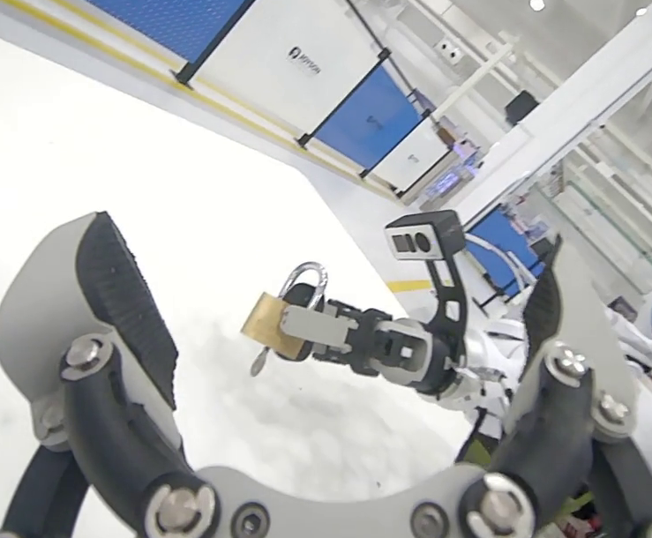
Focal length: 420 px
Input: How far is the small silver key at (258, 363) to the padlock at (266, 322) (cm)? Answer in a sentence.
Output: The small silver key at (258, 363) and the padlock at (266, 322) are 8.0 cm apart.
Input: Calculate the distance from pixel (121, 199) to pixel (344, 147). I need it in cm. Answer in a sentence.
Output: Measured point to point, pixel (121, 199) and pixel (344, 147) are 407.4 cm apart.
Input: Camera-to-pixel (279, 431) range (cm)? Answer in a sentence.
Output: The camera depth at pixel (279, 431) is 35.5 cm.
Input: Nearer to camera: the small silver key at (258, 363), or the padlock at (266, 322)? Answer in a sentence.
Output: In this photo, of the small silver key at (258, 363) and the padlock at (266, 322), the one closer to the camera is the padlock.
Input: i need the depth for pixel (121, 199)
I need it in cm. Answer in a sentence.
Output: The depth of pixel (121, 199) is 40.3 cm.
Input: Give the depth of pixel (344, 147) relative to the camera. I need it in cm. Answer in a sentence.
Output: From the viewpoint of this photo, pixel (344, 147) is 428.2 cm away.
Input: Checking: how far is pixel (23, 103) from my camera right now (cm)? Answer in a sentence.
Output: Measured from the camera, pixel (23, 103) is 38.6 cm away.
